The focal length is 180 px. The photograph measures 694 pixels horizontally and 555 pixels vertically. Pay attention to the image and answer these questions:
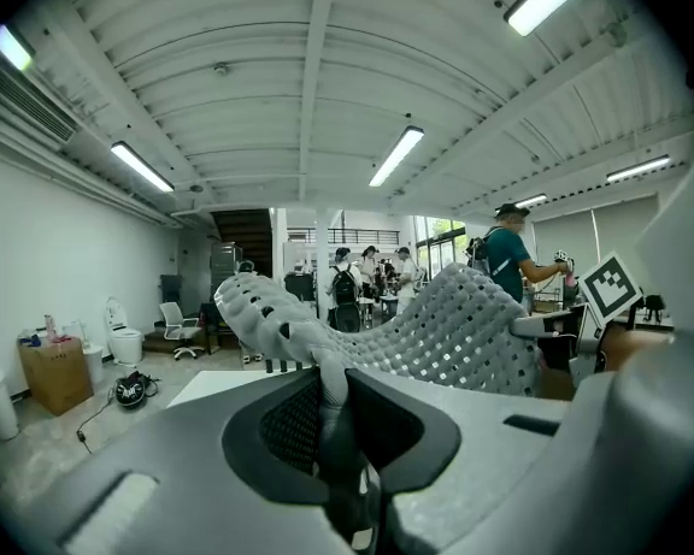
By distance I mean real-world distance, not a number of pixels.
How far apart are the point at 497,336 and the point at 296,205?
138.92 inches

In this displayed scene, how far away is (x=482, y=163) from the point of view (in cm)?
219.4

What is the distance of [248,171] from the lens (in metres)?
2.327

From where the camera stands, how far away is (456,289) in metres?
0.333

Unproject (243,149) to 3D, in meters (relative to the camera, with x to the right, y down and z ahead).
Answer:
(-1.285, -1.637, 1.834)

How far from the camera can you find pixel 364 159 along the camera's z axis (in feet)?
7.688

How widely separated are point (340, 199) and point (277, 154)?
1621mm

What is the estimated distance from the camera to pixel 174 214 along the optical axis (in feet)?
8.253

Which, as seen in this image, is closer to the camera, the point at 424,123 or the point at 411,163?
the point at 424,123

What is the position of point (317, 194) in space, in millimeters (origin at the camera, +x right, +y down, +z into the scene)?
(-561, -1618, 3321)

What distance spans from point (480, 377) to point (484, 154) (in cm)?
314.9

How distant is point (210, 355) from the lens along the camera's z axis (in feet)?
7.660

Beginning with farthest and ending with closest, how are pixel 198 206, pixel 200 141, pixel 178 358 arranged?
pixel 198 206 → pixel 178 358 → pixel 200 141

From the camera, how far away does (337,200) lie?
3466mm

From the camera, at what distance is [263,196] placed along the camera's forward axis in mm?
2991

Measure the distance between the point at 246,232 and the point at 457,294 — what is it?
4.410 m

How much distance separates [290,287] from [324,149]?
7.875ft

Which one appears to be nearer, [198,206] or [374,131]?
[374,131]

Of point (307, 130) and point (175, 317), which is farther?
point (175, 317)

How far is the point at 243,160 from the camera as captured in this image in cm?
204.3

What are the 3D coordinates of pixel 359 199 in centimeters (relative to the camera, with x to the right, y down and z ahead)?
(27.0, -162.5, 360.2)

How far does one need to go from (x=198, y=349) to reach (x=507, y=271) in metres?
3.940

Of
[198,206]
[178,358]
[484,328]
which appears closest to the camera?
[484,328]
